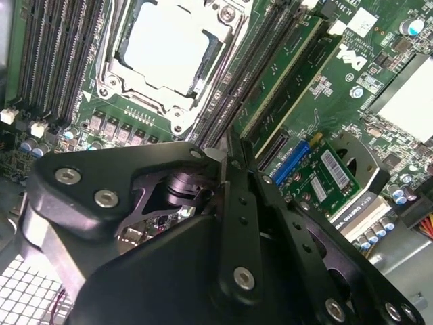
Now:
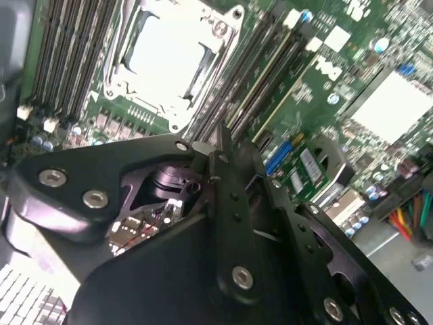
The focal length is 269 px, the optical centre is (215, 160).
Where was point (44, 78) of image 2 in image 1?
[30, 77]
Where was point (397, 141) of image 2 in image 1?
[429, 139]
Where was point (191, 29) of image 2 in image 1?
[193, 16]
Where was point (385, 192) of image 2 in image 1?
[414, 196]
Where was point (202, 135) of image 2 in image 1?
[208, 136]
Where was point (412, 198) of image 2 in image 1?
out of view
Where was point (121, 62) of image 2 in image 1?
[115, 57]
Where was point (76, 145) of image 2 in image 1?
[69, 152]
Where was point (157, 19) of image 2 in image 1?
[154, 5]
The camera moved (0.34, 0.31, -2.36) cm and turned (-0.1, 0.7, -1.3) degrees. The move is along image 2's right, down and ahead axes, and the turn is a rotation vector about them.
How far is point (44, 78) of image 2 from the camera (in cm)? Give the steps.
Same point in image 1: (30, 77)
Lens distortion: small
With the camera's turn undone = (30, 77) rotated by (0.1, -0.7, 1.3) degrees = (27, 72)
Parallax in x = 27 − 44 = -17 px
Pixels from centre = 27 − 215 = -188 px
Depth = (focal length × move right − pixels from centre × move ahead) / parallax = (269 × 0.34 − (-188) × (-2.36)) / (-17) = (91.46 − 443.68) / (-17) = -352.22 / (-17) = 20.7 cm
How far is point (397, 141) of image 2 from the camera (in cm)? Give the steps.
Same point in image 1: (429, 139)
Lens distortion: small
With the camera's turn undone = (429, 139) rotated by (0.1, -0.7, 1.3) degrees = (424, 144)
Parallax in x = 424 − 397 = 27 px
Pixels from centre = 424 − 215 = 209 px
Depth = (focal length × move right − pixels from centre × move ahead) / parallax = (269 × 0.34 − 209 × (-2.36)) / 27 = (91.46 − (-493.24)) / 27 = 584.7 / 27 = 21.7 cm
